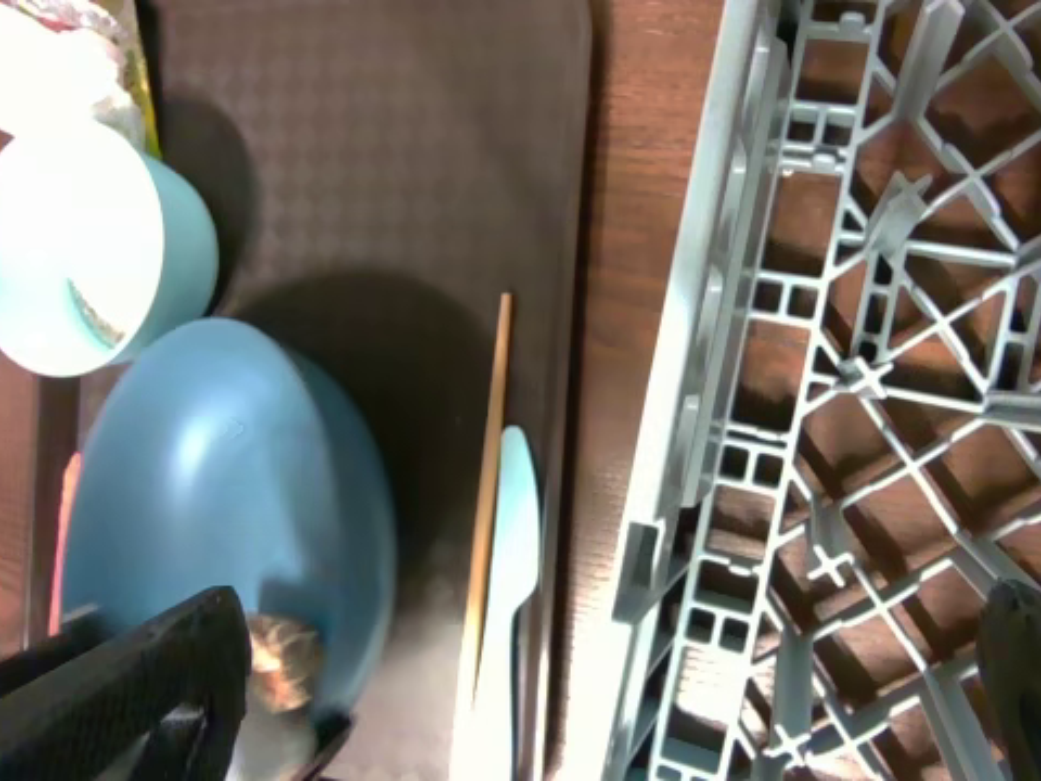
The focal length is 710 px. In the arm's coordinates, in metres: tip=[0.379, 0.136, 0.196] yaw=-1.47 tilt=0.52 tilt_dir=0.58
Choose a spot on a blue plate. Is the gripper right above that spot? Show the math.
Blue plate: at (233, 495)
Spot straight below the gripper: (744, 491)
Gap right in the image ≈ -0.236 m
Gap up in the image ≈ -0.010 m
Image right, in the arm's axes = (cos(yaw), sin(yaw)) = (cos(-1.47), sin(-1.47)) = (0.101, -0.995)
Image up, in the arm's axes = (-sin(yaw), cos(yaw)) = (0.995, 0.101)
Move = gap right × image right + gap up × image up = -0.236 × (0.101, -0.995) + (-0.010) × (0.995, 0.101) = (-0.034, 0.234) m
Goal = tip + move = (0.379, 0.136) + (-0.034, 0.234) = (0.345, 0.370) m
Length of the move = √((-0.034)² + 0.234²) = 0.236 m
Lined up (within 0.02 m)? 0.236 ≥ 0.02, so no
